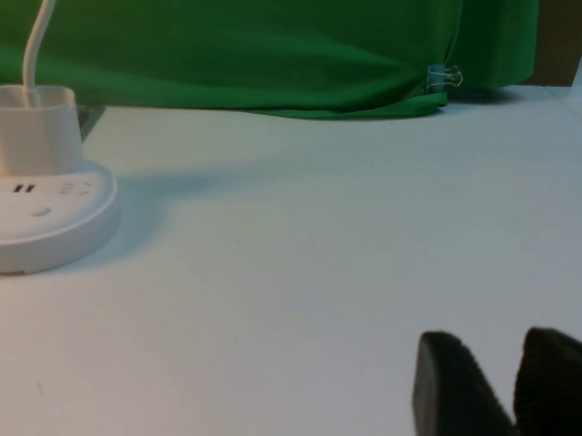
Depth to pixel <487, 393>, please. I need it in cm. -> Maybe 9.4 centimeters.
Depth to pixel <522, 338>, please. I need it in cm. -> Maybe 34.1 centimeters.
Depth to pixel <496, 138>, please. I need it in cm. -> Maybe 60.7 centimeters.
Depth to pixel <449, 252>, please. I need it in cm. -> Maybe 41.6 centimeters.
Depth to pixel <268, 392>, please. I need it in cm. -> Maybe 29.5 centimeters.
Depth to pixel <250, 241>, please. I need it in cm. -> Maybe 41.6 centimeters.
